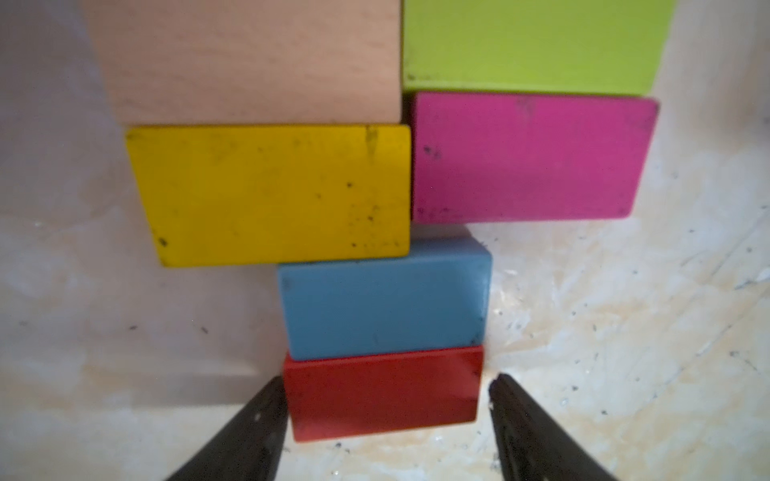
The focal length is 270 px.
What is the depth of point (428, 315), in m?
0.08
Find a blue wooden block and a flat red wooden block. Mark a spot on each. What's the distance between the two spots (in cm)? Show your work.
Blue wooden block: at (384, 306), depth ≈ 7.5 cm
Flat red wooden block: at (384, 396), depth ≈ 8.4 cm
Difference across the image ≈ 2.8 cm
Depth difference = 8.4 - 7.5 = 0.9 cm
Total distance = √(difference across the image² + depth difference²) = √(2.8² + 0.9²) = 2.9 cm
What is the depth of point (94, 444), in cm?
9.7
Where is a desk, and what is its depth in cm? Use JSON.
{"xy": [625, 332], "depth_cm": 10.6}
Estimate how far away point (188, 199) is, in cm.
6.1
